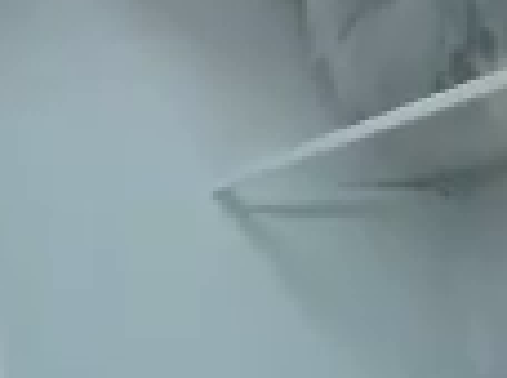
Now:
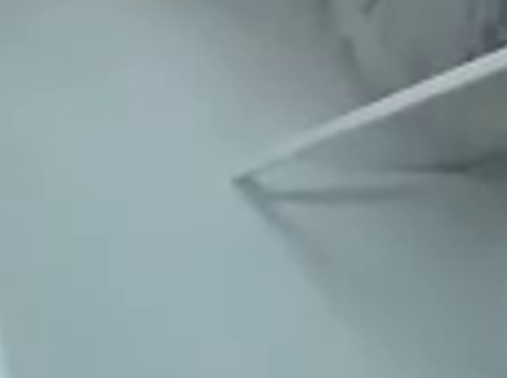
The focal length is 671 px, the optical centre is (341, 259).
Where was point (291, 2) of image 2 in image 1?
[269, 24]
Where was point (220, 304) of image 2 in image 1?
[200, 311]
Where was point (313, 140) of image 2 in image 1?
[291, 158]
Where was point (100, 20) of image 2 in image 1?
[91, 38]
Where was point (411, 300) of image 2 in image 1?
[377, 310]
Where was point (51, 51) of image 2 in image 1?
[45, 67]
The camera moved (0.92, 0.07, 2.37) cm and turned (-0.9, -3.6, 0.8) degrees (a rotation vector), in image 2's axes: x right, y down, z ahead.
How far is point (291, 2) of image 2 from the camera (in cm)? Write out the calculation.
Same point in image 1: (269, 24)
Lens distortion: too large to triangulate
Depth by eye ~ 44.0 cm
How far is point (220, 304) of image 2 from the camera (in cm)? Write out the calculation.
Same point in image 1: (200, 311)
Lens distortion: small
Without the rotation = (200, 311) rotated by (0.9, 3.6, -0.8) degrees = (244, 302)
Disparity in x = 244 - 220 = 24 px
Pixels from centre = 244 - 341 = -97 px
Depth = (focal length * move right - pixels from centre * move ahead) / disparity = (671 * 0.92 - (-97) * 2.37) / 24 = (617.32 - (-229.89)) / 24 = 847.21 / 24 = 35.3 cm
